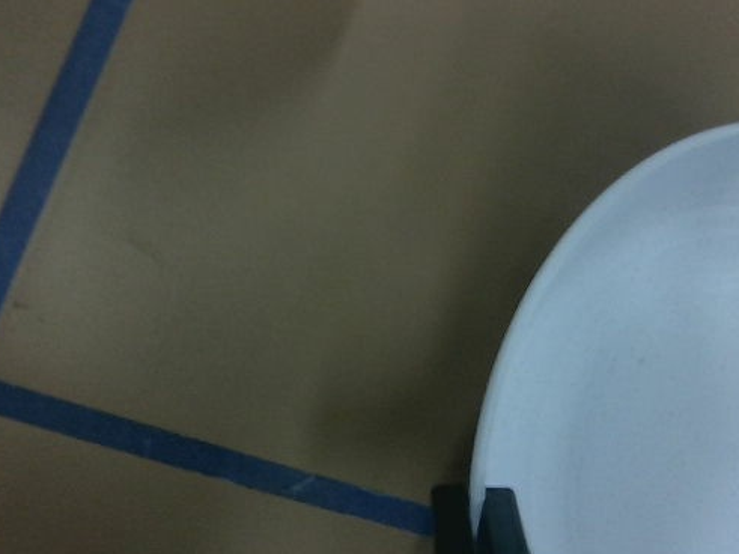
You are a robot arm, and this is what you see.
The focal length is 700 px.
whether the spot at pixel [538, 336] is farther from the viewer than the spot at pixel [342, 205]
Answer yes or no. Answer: no
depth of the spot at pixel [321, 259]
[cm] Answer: around 22.3 cm
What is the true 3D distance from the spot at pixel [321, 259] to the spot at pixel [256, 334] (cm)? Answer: around 3.1 cm
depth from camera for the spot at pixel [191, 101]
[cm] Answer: around 21.3 cm
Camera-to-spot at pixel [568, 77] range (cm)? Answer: around 23.3 cm
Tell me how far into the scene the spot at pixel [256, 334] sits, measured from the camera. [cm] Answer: around 22.1 cm
